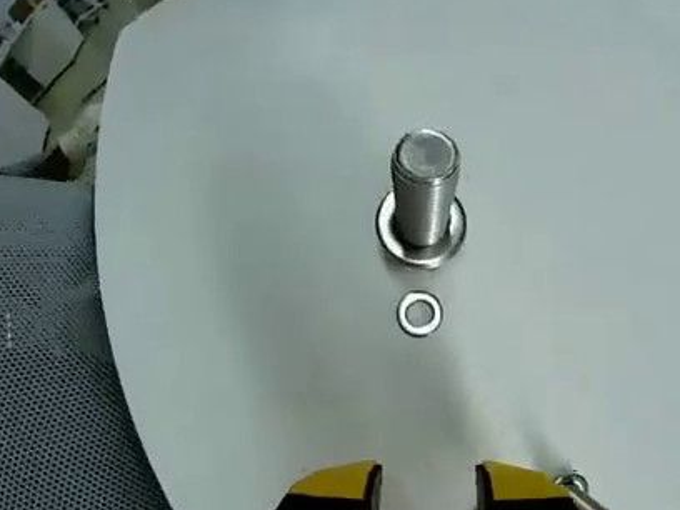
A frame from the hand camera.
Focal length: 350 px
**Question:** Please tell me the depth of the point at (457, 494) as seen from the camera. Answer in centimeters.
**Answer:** 11.9 centimeters.

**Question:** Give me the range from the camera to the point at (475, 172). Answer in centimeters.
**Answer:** 16.1 centimeters.

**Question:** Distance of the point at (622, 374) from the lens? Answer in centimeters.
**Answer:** 11.8 centimeters.

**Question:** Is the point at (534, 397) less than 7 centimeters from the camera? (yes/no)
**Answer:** No.

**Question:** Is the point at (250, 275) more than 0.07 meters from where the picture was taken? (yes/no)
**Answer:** Yes.

